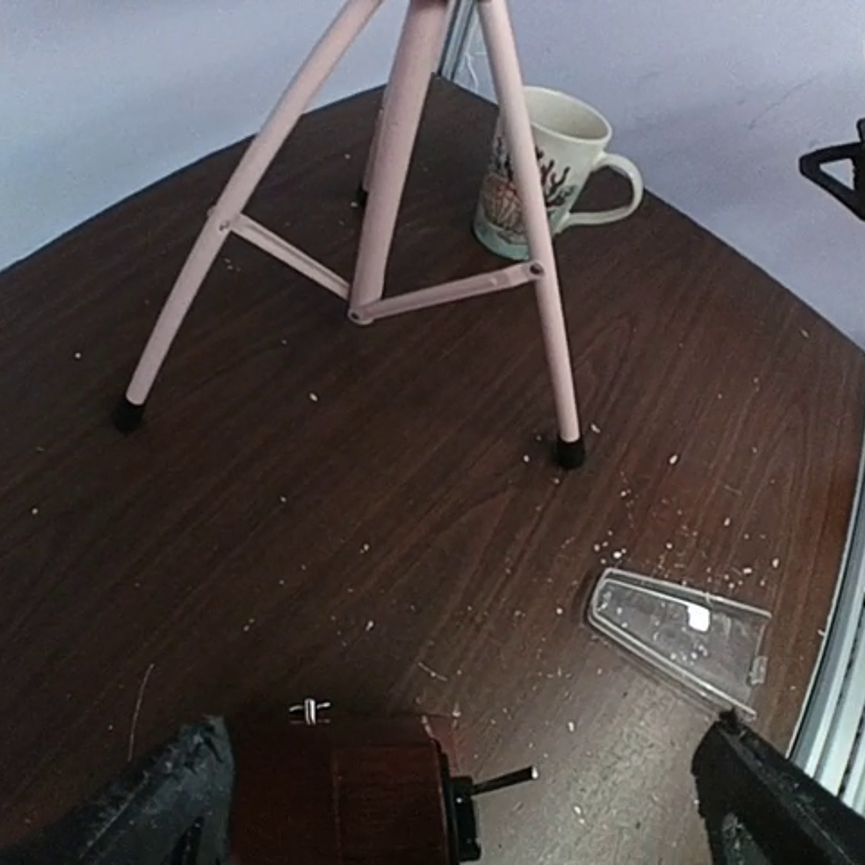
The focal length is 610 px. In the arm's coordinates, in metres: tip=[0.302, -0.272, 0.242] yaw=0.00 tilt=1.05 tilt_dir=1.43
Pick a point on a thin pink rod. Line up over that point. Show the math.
Thin pink rod: pixel (208, 253)
Going straight down, the gripper lands at: (363, 794)
Offset right in the picture ≈ -0.113 m
Offset up in the picture ≈ 0.232 m
Picture right, in the arm's axes = (cos(yaw), sin(yaw)) = (cos(0.00), sin(0.00)) = (1.000, 0.000)
Picture up, in the arm's axes = (-sin(yaw), cos(yaw)) = (0.000, 1.000)
Move = offset right · picture right + offset up · picture up = -0.113 · (1.000, 0.000) + 0.232 · (0.000, 1.000) = (-0.113, 0.232) m
Goal = tip + move = (0.302, -0.272) + (-0.113, 0.232) = (0.189, -0.040) m
Length of the move = √((-0.113)² + 0.232²) = 0.258 m
Already lined up (within 0.02 m)? 0.258 ≥ 0.02, so no
